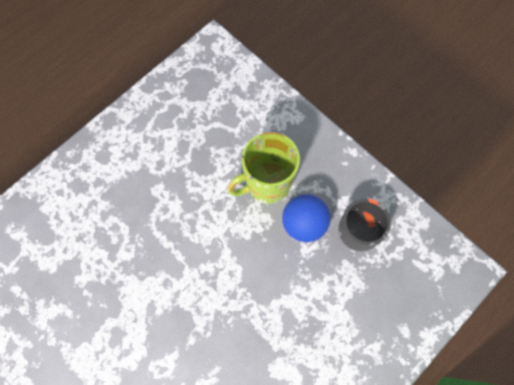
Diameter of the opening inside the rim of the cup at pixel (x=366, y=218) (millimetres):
56
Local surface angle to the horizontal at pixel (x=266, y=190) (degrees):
87
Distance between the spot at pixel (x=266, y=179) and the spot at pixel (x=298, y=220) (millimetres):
104
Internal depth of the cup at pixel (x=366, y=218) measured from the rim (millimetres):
45
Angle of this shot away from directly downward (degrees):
18
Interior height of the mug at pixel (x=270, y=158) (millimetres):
92
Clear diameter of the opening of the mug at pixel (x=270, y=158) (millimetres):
69
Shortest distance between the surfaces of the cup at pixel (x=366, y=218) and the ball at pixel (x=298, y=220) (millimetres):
15
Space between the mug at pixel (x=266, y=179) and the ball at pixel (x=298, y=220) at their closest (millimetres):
13
